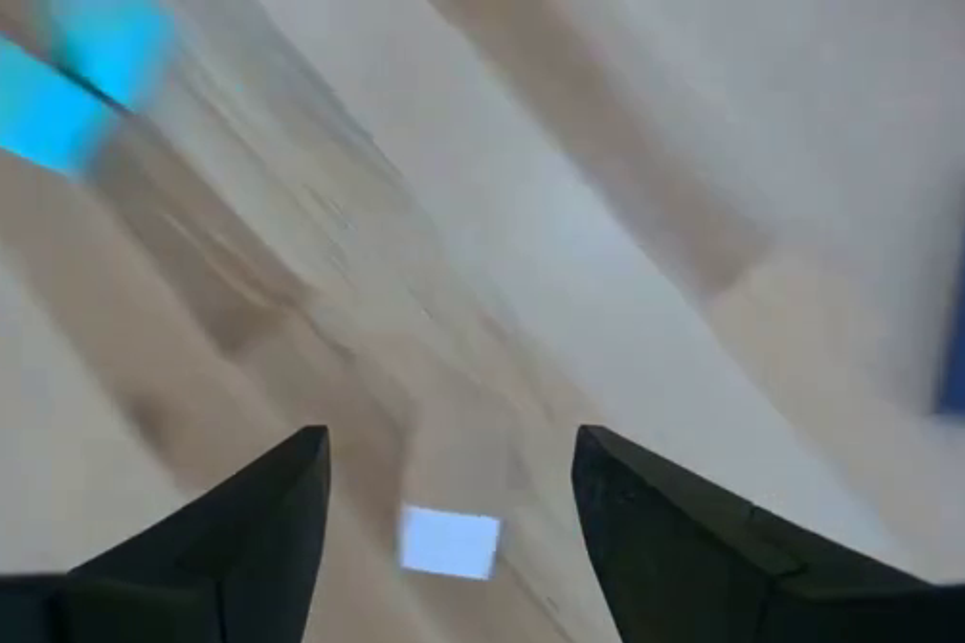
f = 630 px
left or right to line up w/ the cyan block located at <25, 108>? Left.
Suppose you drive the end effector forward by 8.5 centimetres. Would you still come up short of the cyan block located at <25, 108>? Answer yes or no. Yes.
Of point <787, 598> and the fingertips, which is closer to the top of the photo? The fingertips.
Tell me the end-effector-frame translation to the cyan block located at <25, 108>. Left 13.2 centimetres; up 5.8 centimetres; forward 12.1 centimetres.
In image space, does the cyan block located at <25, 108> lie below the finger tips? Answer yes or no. No.
